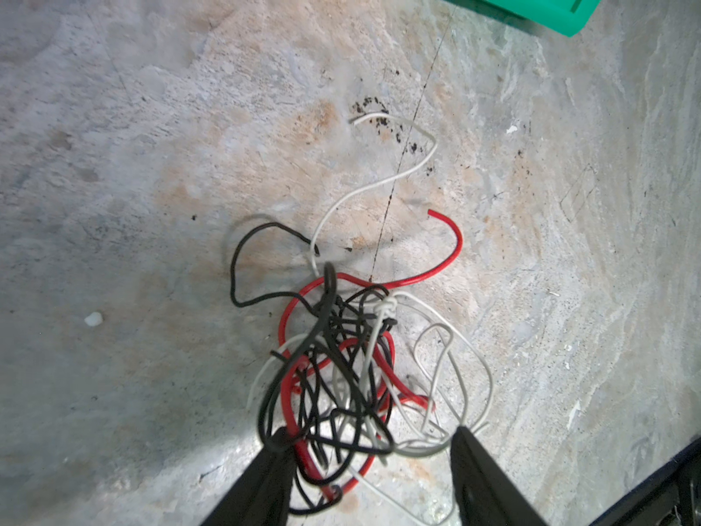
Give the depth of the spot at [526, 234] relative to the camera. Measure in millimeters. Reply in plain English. Looking through the camera, the spot at [526, 234] is about 202 mm away.
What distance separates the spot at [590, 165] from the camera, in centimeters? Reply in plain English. The spot at [590, 165] sits 23.3 cm from the camera.
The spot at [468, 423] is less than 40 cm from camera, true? Yes
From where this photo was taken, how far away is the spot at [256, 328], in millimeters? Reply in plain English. In this image, the depth of the spot at [256, 328] is roughly 137 mm.
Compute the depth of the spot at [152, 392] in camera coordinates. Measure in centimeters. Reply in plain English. The camera sees the spot at [152, 392] at a depth of 12.2 cm.
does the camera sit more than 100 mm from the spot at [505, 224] Yes
